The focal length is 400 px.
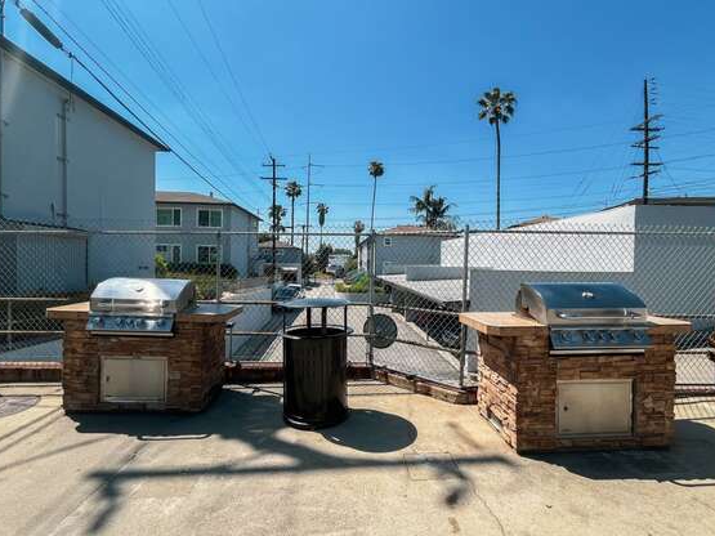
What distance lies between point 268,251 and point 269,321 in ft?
87.3

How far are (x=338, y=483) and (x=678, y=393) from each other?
460 centimetres

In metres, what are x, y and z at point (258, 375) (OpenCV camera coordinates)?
(-1.31, 1.43, 5.29)

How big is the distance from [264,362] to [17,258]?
383 inches

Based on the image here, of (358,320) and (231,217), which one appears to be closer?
(358,320)

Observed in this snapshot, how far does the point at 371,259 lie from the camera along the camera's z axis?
512 centimetres

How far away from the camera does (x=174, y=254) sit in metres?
30.1

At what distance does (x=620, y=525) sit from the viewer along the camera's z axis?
8.20 ft

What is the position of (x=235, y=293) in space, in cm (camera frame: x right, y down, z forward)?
(-354, 73, 1160)

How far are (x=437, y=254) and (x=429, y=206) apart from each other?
25764mm

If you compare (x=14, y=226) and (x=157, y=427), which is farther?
(x=14, y=226)

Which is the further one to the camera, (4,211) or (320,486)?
(4,211)

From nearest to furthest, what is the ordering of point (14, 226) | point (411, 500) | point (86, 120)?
point (411, 500)
point (14, 226)
point (86, 120)

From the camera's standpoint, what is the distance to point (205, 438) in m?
3.70

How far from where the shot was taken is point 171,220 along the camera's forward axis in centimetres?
3187

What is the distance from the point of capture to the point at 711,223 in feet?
45.3

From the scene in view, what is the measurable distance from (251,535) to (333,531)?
1.60 ft

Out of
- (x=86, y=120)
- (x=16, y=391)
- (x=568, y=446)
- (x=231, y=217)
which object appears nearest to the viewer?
(x=568, y=446)

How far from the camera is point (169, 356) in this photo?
13.6 feet

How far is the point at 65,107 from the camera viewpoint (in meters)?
13.4

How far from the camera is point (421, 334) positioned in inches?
668

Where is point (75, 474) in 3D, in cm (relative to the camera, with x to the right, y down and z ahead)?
(-215, 158, 308)

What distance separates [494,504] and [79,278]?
14.8 m
